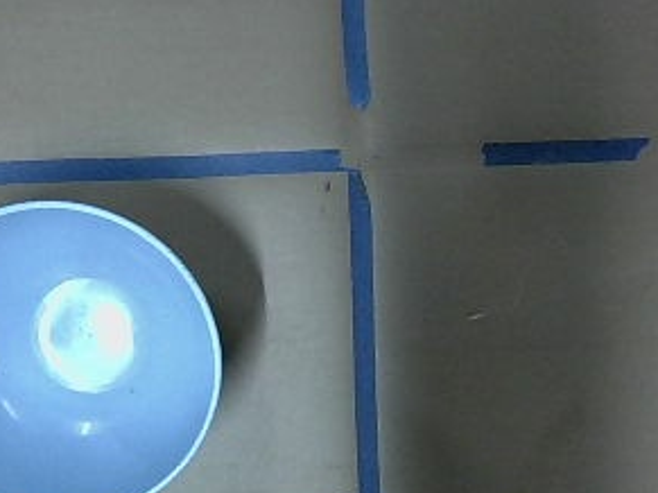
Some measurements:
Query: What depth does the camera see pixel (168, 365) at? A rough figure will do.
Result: ~478mm
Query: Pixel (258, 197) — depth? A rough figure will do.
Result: ~475mm
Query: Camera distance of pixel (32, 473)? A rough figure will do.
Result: ~461mm
